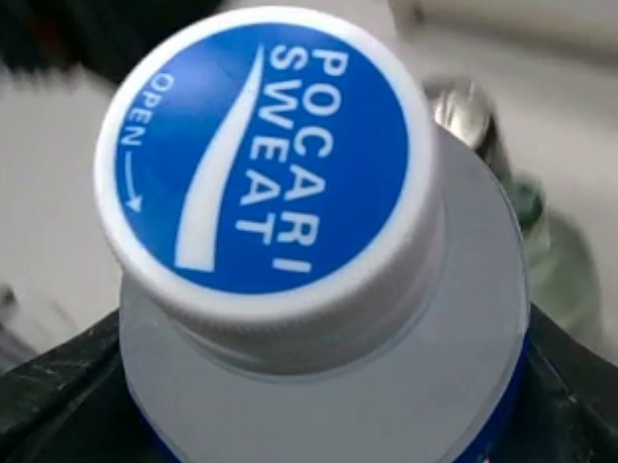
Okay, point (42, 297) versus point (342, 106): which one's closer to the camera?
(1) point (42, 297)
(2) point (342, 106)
(2)
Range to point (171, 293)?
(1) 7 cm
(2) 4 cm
(1)
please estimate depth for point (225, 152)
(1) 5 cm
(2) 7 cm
(2)
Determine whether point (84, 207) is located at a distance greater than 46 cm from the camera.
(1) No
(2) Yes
(2)
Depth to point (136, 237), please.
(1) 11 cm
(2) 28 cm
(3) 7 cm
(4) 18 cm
(3)
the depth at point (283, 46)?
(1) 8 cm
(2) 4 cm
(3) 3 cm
(1)
